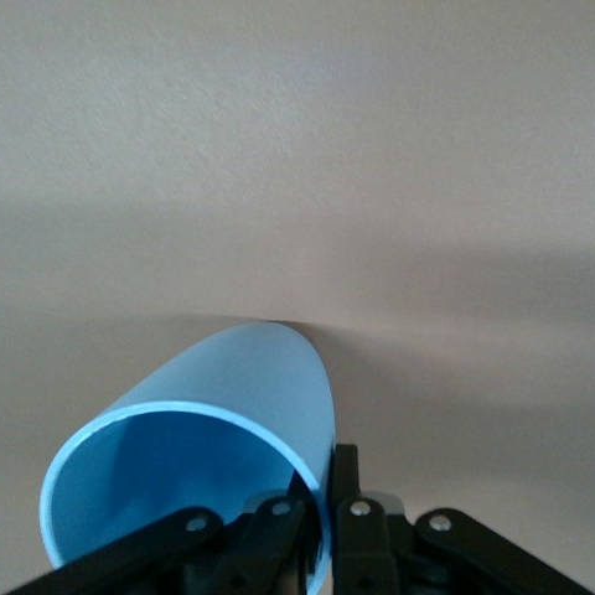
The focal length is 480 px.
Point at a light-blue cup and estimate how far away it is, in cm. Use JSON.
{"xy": [215, 433], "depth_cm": 19.6}
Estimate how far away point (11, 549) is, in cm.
25.5
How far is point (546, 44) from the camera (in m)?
0.193
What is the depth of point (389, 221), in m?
0.211
